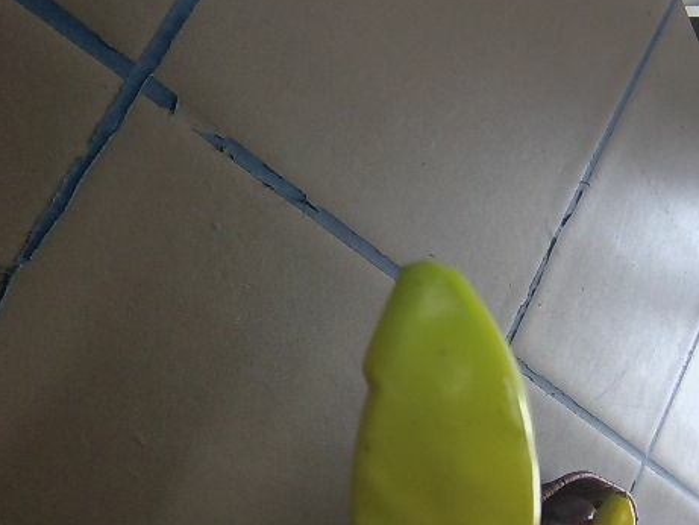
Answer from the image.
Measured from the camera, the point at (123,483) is forty centimetres away.
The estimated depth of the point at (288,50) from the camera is forty centimetres.
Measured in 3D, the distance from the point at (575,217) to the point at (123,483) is forty-five centimetres.
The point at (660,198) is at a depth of seventy-five centimetres.
